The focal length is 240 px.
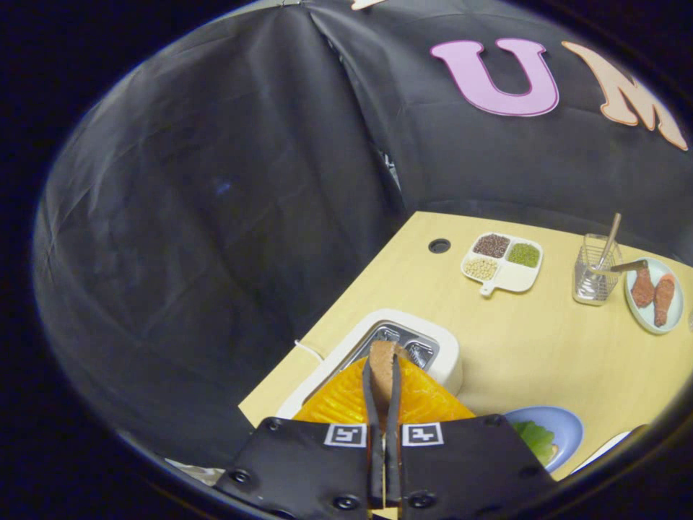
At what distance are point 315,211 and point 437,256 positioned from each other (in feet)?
1.17

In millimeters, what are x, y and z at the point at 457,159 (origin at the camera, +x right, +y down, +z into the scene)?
(302, -335, 567)

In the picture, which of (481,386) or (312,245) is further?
(312,245)

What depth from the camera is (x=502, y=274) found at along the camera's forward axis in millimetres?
376

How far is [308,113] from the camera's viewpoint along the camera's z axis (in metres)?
0.53

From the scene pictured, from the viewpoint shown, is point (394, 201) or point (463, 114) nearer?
point (463, 114)

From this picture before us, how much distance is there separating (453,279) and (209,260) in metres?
0.55

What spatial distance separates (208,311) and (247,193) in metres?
0.34

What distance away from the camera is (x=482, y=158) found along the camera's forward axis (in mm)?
512

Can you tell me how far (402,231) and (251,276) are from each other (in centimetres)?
43.1

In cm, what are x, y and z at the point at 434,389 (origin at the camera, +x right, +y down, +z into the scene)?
(4.0, 7.2, 9.2)

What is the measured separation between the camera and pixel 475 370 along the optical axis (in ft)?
0.93

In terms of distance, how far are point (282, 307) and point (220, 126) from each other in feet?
1.91

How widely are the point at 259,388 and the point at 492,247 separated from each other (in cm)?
62.0

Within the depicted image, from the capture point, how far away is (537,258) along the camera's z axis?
0.36 m

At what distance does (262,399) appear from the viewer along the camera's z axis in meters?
0.40

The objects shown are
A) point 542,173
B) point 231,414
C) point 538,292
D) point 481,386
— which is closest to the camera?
point 481,386

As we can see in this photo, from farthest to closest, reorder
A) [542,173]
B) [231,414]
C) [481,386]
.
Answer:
1. [231,414]
2. [542,173]
3. [481,386]

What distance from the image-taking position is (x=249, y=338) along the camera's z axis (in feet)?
1.98

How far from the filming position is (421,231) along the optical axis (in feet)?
1.98

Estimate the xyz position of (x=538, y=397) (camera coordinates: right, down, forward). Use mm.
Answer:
(263, 229, 195)

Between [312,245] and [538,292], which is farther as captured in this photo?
[312,245]

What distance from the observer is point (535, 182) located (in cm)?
44.5
